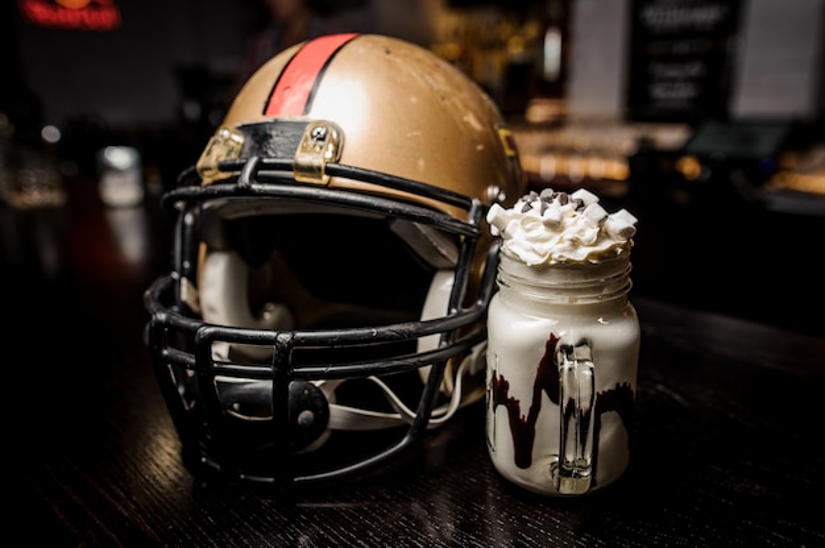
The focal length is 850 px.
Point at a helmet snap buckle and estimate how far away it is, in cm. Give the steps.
Pixel: (316, 152)
Edge pixels: (306, 182), (328, 121)
Apparent size = sqrt((328 - 306)^2 + (182 - 121)^2) = 65 px
Actual size: about 3.7 cm
Distance = focal length * actual size / apparent size = 850 * 3.7 / 65 = 48.4 cm
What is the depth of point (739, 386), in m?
0.59
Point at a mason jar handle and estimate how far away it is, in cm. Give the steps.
Pixel: (575, 419)
Edge pixels: (572, 494), (580, 343)
Apparent size = sqrt((580 - 572)^2 + (494 - 343)^2) = 151 px
Actual size: about 7.6 cm
Distance = focal length * actual size / apparent size = 850 * 7.6 / 151 = 42.8 cm
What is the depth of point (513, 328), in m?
0.44
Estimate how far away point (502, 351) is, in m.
0.44
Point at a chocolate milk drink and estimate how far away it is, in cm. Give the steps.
Pixel: (560, 343)
Edge pixels: (558, 493), (563, 192)
Apparent size = sqrt((563 - 558)^2 + (493 - 192)^2) = 301 px
Actual size: about 15.3 cm
Distance = focal length * actual size / apparent size = 850 * 15.3 / 301 = 43.2 cm
